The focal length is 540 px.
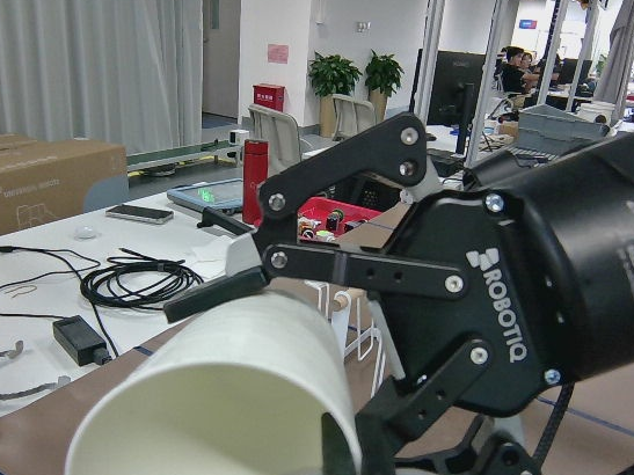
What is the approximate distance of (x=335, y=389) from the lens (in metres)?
0.148

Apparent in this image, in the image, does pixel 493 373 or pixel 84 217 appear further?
pixel 84 217

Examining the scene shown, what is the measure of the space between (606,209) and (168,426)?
157mm

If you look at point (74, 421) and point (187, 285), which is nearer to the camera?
point (74, 421)

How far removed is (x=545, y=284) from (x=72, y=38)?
13.536 ft

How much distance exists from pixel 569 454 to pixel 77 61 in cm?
394.4

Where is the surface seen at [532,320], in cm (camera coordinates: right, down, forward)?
(7.1, 2.7, 17.6)

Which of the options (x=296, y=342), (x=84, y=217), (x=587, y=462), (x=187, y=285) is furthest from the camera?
(x=84, y=217)

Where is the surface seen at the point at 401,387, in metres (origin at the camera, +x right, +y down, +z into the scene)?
(0.029, 0.051, 0.182)

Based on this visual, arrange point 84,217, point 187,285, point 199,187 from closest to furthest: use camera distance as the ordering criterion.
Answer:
point 187,285, point 84,217, point 199,187

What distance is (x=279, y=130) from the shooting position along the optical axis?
2567 mm

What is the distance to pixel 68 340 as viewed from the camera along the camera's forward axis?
0.828 metres

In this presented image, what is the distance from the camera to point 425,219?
0.176m

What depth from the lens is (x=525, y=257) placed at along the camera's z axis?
17.1 cm

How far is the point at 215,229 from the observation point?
1384 millimetres

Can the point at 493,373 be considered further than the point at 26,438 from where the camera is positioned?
No

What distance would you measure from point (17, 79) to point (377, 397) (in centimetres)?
389.7

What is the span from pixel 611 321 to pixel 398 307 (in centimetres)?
6.3

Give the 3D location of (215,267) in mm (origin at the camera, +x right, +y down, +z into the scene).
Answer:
(-223, 65, 1172)

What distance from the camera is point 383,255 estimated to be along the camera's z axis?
0.174 meters

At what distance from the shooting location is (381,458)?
129 mm

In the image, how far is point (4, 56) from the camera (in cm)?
332.1

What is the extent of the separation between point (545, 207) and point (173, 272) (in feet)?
3.373
